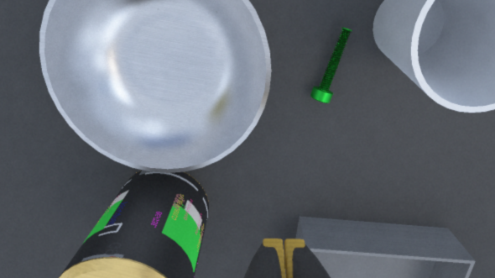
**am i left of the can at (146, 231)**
no

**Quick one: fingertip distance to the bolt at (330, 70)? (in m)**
~0.138 m

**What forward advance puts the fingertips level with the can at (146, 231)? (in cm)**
~5.1 cm

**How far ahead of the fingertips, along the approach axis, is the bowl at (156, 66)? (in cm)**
~12.6 cm

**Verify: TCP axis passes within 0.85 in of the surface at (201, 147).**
no

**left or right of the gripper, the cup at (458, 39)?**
right

